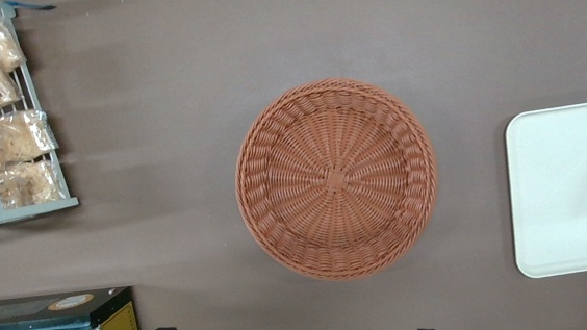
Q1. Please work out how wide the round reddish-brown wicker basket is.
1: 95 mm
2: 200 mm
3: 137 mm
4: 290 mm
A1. 4

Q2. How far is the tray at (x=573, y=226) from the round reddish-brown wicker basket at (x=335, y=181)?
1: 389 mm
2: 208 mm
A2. 1

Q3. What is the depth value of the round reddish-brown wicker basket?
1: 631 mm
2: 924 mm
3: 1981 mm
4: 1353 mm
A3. 1

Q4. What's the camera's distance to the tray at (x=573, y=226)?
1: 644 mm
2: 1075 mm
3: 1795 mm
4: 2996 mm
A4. 1

